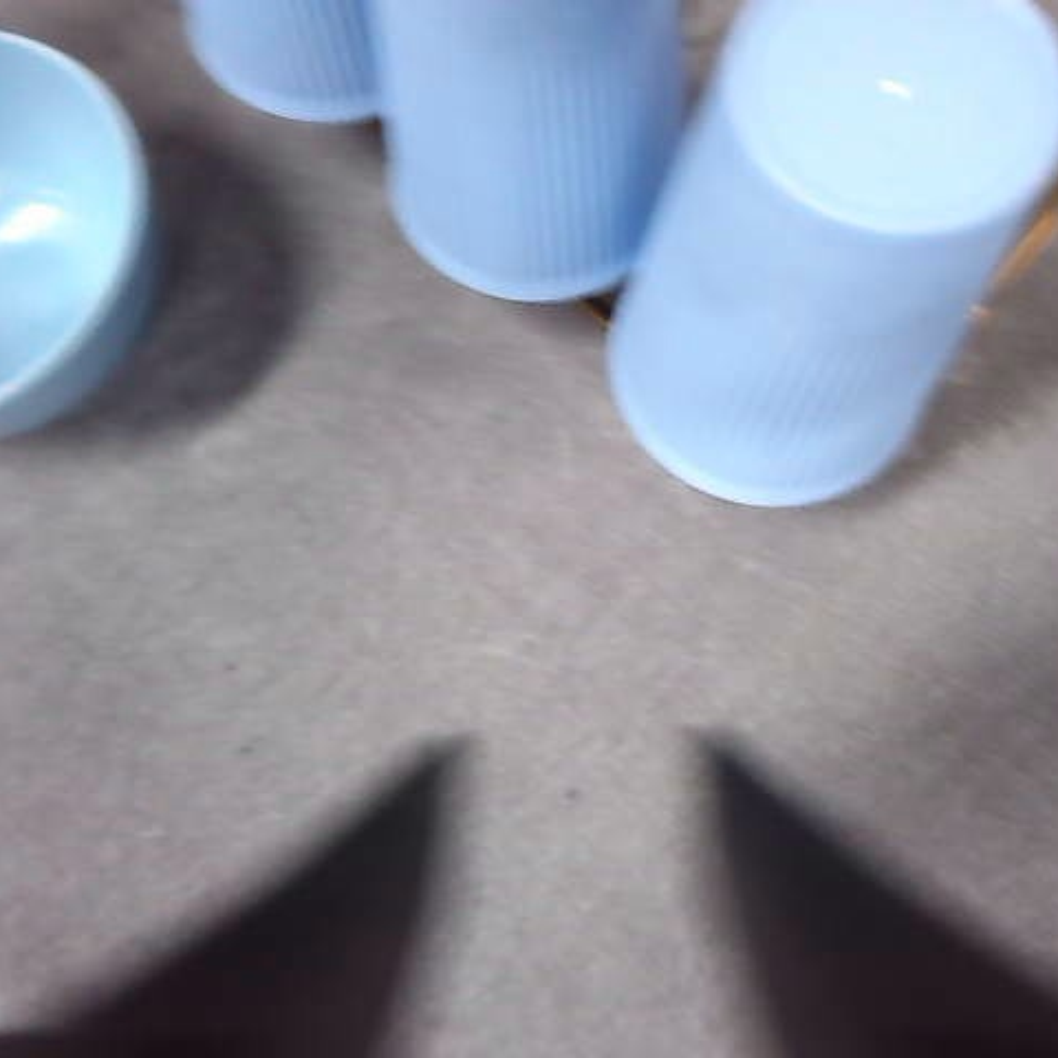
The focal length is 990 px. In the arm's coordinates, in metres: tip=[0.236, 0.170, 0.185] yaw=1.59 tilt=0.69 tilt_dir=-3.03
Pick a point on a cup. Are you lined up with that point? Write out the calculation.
Cup: pixel (873, 148)
Where the gripper would land if lowered vertically: (615, 814)
Error right in the picture ≈ 0.045 m
Error up in the picture ≈ 0.098 m
Picture right, in the arm's axes = (cos(yaw), sin(yaw)) = (cos(1.59), sin(1.59)) = (-0.019, 1.000)
Picture up, in the arm's axes = (-sin(yaw), cos(yaw)) = (-1.000, -0.019)
Move = error right × picture right + error up × picture up = 0.045 × (-0.019, 1.000) + 0.098 × (-1.000, -0.019) = (-0.099, 0.043) m
New position = tip + move = (0.236, 0.170) + (-0.099, 0.043) = (0.137, 0.213) m
Length of the move = √((-0.099)² + 0.043²) = 0.108 m
Lined up (within 0.02 m)? 0.108 ≥ 0.02, so no
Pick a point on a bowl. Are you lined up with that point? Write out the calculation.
Bowl: pixel (7, 254)
Where the gripper would land if lowered vertically: (615, 814)
Error right in the picture ≈ -0.192 m
Error up in the picture ≈ 0.170 m
Picture right, in the arm's axes = (cos(yaw), sin(yaw)) = (cos(1.59), sin(1.59)) = (-0.019, 1.000)
Picture up, in the arm's axes = (-sin(yaw), cos(yaw)) = (-1.000, -0.019)
Move = error right × picture right + error up × picture up = -0.192 × (-0.019, 1.000) + 0.170 × (-1.000, -0.019) = (-0.166, -0.195) m
New position = tip + move = (0.236, 0.170) + (-0.166, -0.195) = (0.070, -0.025) m
Length of the move = √((-0.166)² + (-0.195)²) = 0.256 m
Lined up (within 0.02 m)? 0.256 ≥ 0.02, so no
